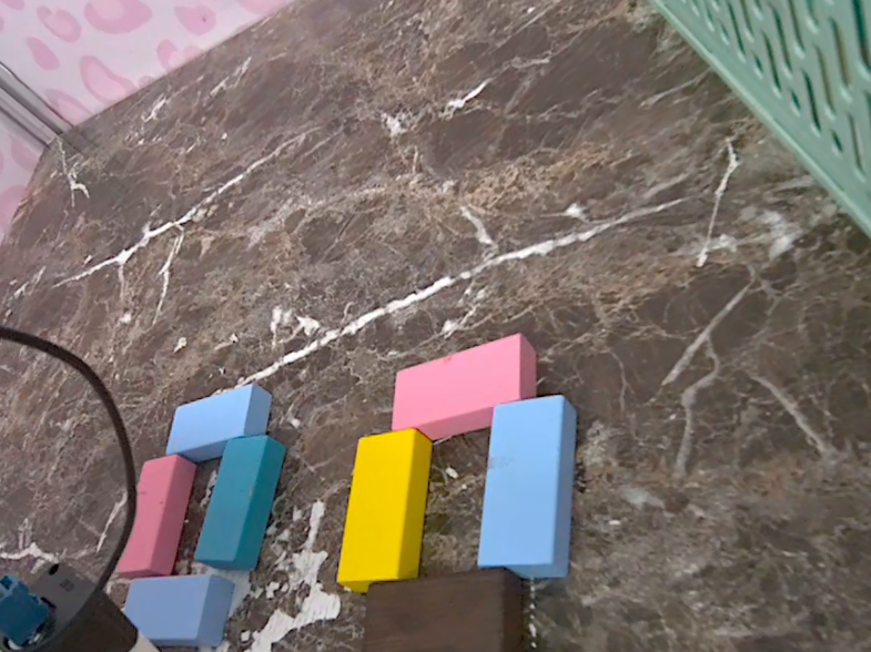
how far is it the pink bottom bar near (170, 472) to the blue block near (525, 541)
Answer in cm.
About 21.7 centimeters
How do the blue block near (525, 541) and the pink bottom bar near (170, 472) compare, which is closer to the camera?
The blue block
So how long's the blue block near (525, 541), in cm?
About 6.2 centimeters
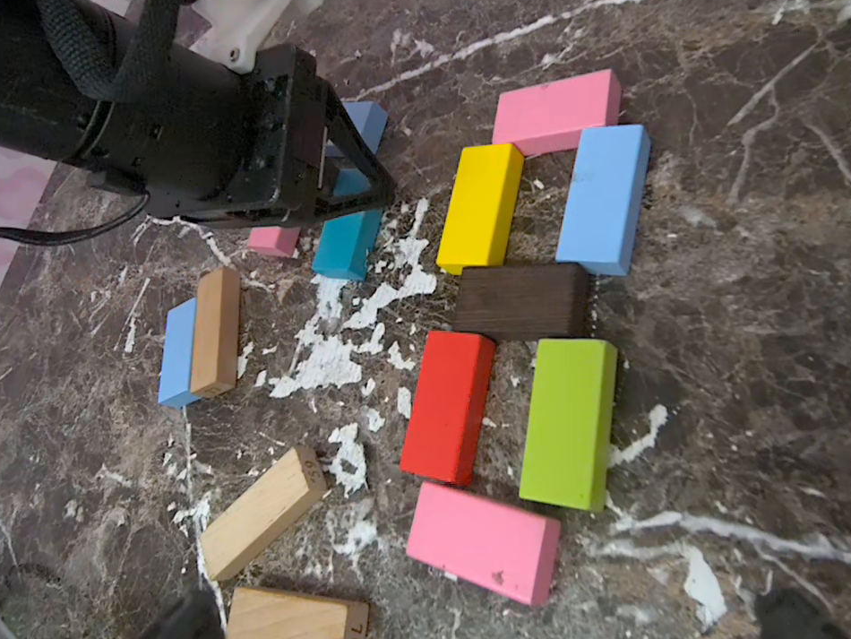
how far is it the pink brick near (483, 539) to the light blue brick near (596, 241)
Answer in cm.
About 12.1 centimeters
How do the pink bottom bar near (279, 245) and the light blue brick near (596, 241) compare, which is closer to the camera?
The light blue brick
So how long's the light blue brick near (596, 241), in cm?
About 6.3 centimeters
